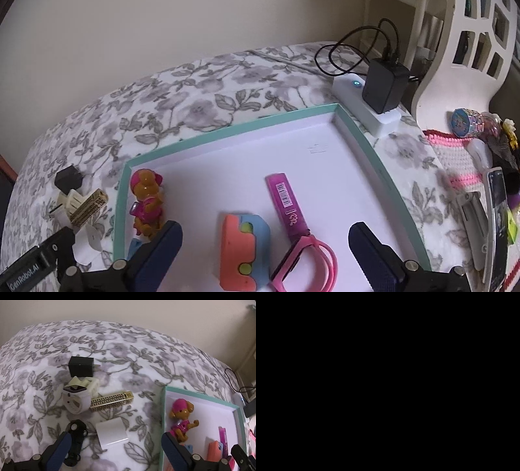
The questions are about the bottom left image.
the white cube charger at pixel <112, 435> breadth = 4 centimetres
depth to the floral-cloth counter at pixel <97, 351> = 29 centimetres
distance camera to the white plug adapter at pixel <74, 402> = 18 centimetres
